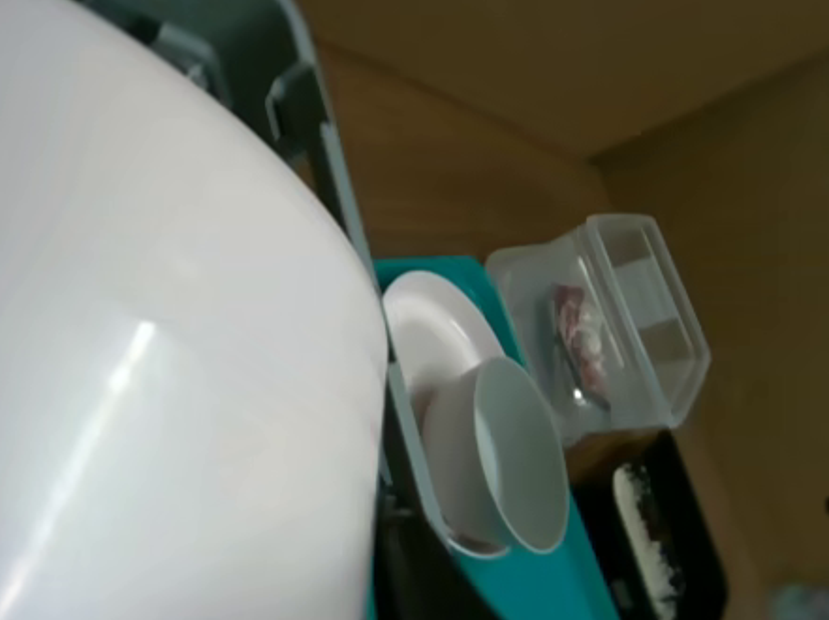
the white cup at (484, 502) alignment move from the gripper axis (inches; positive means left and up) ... -3.1, -7.0
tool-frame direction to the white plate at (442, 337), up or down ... down
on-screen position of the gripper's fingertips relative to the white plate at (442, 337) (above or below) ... below
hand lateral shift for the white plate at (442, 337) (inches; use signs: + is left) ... -2.8
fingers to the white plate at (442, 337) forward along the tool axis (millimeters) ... 310
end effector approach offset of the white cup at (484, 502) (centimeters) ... 18.1
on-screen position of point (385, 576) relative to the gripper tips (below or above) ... below
